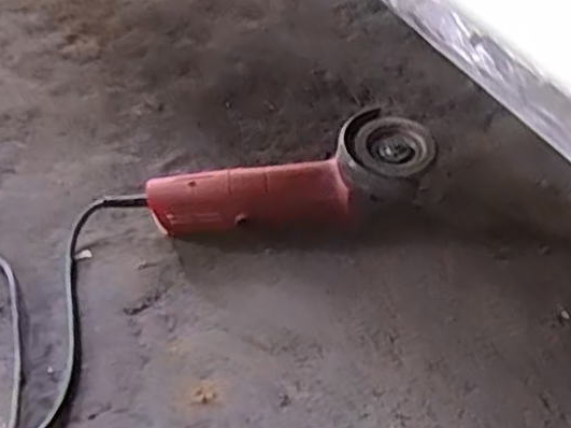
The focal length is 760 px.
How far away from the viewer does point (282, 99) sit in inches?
34.65

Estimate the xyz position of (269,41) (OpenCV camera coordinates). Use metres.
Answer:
(-0.021, -0.220, 0.964)

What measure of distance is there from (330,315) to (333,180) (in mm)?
127

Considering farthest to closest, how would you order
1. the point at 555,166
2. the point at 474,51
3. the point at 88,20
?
1. the point at 88,20
2. the point at 555,166
3. the point at 474,51

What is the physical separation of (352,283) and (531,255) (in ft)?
0.61

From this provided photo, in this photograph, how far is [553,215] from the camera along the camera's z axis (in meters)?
0.79

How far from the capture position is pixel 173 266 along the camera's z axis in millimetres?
747

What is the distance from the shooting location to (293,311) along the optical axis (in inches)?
28.24

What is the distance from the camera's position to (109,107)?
884mm

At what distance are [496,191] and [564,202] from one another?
0.232 feet

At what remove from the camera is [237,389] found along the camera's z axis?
668 millimetres

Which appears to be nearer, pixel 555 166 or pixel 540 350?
pixel 540 350

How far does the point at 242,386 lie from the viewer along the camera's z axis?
671 mm

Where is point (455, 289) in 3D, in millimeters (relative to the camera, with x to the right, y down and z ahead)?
(162, 72, 729)

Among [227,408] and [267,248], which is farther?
[267,248]

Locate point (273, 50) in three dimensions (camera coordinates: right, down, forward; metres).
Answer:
(-0.015, -0.207, 0.956)

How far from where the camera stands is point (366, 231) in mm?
754

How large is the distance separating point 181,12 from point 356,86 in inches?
10.33

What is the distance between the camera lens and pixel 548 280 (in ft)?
2.42

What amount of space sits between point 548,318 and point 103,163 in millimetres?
489

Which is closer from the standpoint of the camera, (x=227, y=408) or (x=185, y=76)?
(x=227, y=408)

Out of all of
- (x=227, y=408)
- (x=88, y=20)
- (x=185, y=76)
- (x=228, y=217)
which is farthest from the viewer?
(x=88, y=20)
